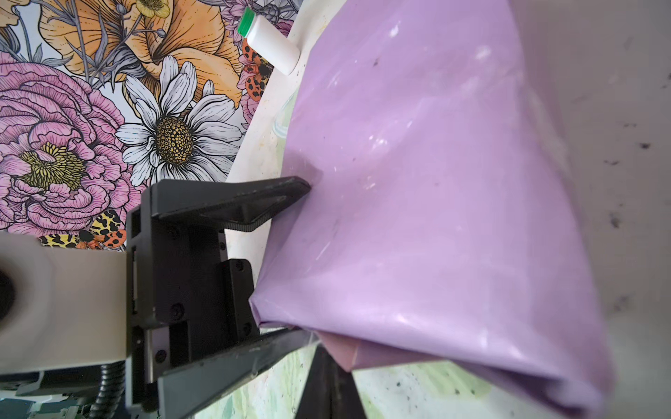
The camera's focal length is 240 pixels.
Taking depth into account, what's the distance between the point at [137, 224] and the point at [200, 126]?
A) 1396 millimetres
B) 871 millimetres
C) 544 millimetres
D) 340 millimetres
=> C
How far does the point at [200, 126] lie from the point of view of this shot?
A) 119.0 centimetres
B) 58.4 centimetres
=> B
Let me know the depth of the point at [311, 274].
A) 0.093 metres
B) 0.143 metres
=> A
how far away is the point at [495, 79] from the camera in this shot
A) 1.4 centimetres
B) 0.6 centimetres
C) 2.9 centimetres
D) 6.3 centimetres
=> D
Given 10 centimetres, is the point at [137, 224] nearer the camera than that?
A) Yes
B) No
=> B
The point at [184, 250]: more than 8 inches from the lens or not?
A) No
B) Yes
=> A
